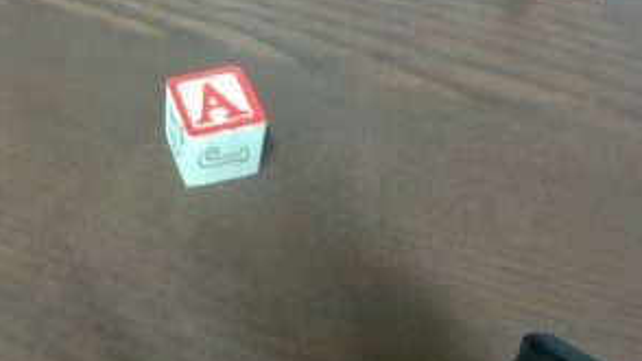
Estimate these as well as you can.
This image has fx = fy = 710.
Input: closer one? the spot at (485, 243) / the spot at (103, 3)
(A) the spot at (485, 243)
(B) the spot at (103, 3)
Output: (A)
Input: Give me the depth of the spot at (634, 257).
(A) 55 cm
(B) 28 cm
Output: (B)
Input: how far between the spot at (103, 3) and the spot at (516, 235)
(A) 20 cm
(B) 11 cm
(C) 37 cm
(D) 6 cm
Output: (A)
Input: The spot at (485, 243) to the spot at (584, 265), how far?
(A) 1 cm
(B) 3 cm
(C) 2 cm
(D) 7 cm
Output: (B)
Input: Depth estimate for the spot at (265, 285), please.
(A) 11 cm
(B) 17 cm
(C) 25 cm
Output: (C)
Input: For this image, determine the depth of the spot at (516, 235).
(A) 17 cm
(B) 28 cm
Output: (B)
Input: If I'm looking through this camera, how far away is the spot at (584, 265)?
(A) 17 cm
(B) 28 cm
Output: (B)
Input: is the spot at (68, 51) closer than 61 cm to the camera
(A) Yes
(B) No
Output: (A)
